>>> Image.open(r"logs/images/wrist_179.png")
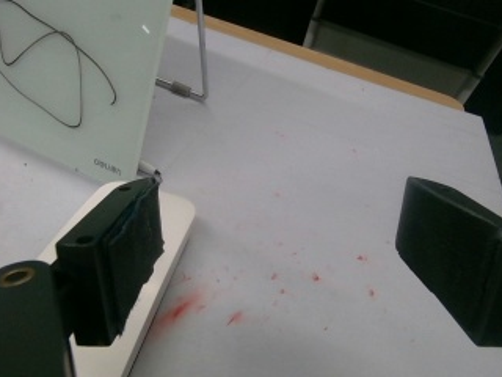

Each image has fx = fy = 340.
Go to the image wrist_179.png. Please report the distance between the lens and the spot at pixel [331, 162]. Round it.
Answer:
31 centimeters
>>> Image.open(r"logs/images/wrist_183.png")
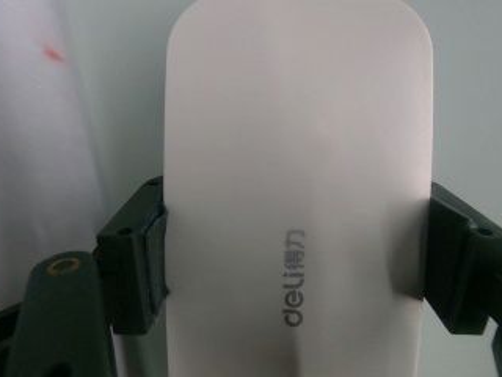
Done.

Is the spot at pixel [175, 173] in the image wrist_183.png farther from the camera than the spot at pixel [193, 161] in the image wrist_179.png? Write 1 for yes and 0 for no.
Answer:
0
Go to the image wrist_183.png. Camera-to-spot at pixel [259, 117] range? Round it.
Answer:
8 centimeters
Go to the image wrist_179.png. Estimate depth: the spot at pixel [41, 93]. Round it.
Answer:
23 centimeters
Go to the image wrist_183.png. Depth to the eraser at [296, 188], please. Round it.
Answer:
8 centimeters
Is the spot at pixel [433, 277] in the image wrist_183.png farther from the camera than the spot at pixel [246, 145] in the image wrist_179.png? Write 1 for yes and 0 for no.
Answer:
0
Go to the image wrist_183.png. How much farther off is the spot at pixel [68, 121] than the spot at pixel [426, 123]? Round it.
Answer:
3 centimeters
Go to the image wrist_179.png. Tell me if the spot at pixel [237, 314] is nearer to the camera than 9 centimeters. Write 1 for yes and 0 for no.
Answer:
0
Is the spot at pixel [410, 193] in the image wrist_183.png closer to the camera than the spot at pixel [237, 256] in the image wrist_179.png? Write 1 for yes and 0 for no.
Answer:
1
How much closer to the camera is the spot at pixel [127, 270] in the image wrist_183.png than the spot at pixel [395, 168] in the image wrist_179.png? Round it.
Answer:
25 centimeters
